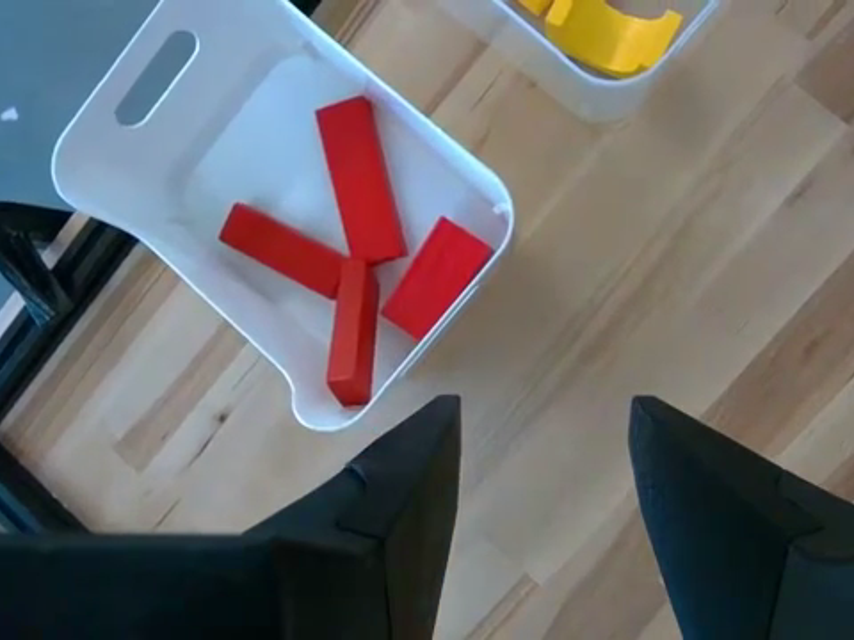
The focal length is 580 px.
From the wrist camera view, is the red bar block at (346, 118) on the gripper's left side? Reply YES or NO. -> YES
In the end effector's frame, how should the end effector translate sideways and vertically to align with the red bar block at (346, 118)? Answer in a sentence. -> The sideways and vertical offset from the gripper's axis to the red bar block at (346, 118) is 0.097m left and 0.055m up.
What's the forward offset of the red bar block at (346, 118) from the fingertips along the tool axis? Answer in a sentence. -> Moving straight along its axis, the tool tip reaches the level of the red bar block at (346, 118) after 0.239m.
